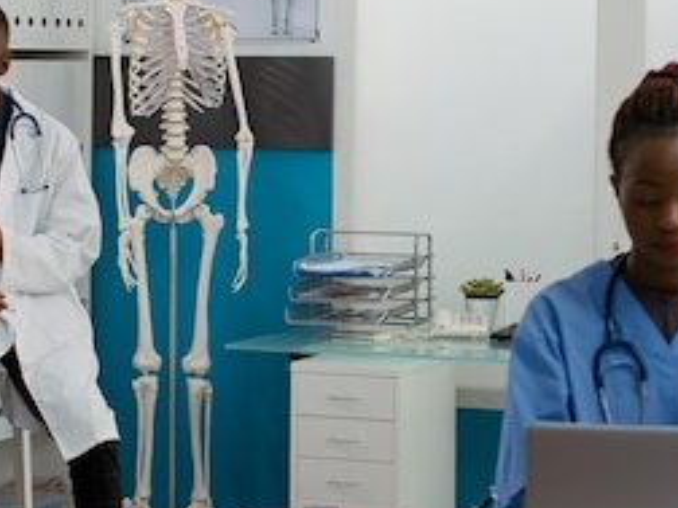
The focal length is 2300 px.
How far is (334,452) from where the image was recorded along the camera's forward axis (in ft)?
17.9

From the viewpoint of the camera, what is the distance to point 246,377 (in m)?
6.24

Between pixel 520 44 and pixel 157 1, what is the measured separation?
968 millimetres

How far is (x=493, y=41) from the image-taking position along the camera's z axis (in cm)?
603

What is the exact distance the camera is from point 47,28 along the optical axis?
609 centimetres

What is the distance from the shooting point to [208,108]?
242 inches

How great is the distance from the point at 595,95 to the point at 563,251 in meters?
0.42

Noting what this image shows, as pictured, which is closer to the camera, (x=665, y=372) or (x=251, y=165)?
(x=665, y=372)

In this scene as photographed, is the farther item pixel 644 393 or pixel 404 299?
pixel 404 299

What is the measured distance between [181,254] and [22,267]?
0.91m

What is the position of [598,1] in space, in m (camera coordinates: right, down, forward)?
(0.64, -0.63, 5.76)

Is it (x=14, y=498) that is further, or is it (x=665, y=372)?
(x=14, y=498)

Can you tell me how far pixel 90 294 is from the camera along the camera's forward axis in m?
6.37

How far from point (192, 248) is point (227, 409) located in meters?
0.45

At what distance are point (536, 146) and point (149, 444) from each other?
126 centimetres

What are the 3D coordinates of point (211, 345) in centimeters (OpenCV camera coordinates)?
(-35, 25, 627)

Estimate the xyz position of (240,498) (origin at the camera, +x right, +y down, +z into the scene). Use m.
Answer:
(-0.27, 0.67, 6.27)

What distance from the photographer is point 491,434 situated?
5955 millimetres

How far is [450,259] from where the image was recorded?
6086mm

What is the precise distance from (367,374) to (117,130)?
2.93ft

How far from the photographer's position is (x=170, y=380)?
595cm
